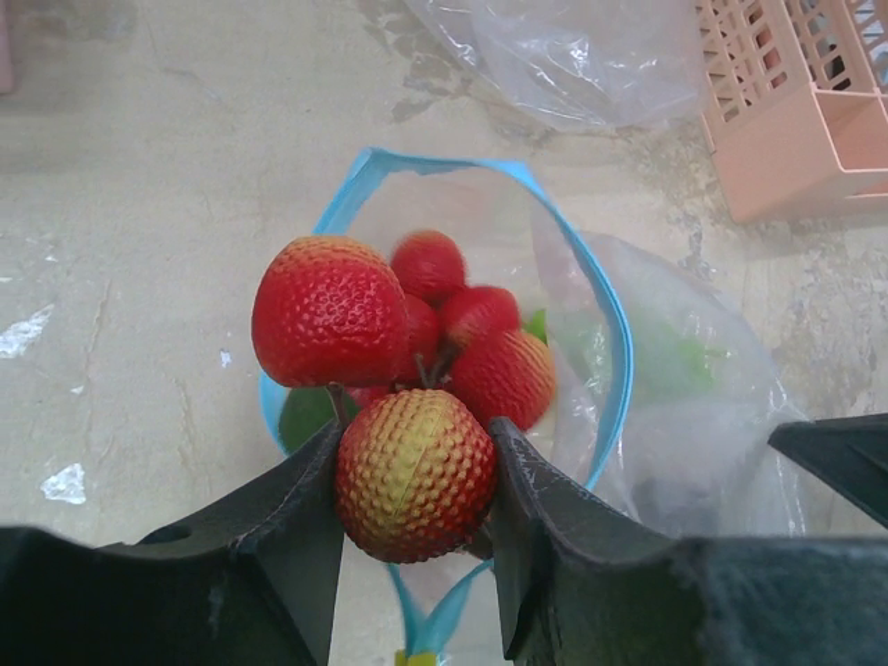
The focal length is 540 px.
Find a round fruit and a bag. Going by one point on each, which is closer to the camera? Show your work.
Round fruit: at (418, 458), depth ≈ 10.8 cm
Bag: at (593, 63), depth ≈ 31.7 cm
Depths: 10.8 < 31.7
Closer to the camera: round fruit
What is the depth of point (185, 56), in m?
0.298
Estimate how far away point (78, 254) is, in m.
0.256
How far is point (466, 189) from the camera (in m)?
0.351
